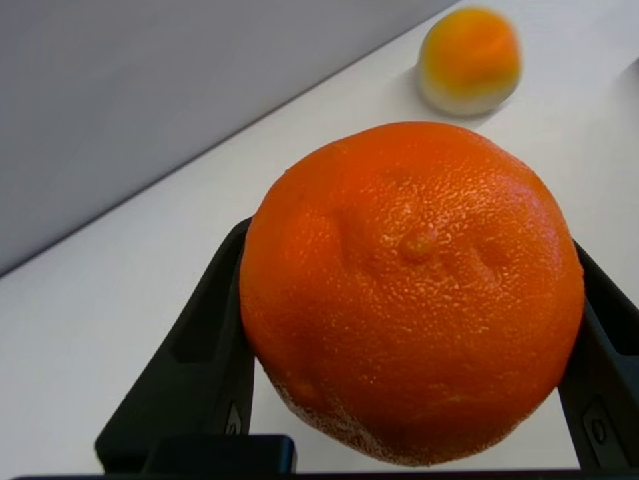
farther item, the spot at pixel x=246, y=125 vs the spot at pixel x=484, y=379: spot at pixel x=246, y=125
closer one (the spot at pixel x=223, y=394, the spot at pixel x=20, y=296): spot at pixel x=223, y=394
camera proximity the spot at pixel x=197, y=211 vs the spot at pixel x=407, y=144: spot at pixel x=407, y=144
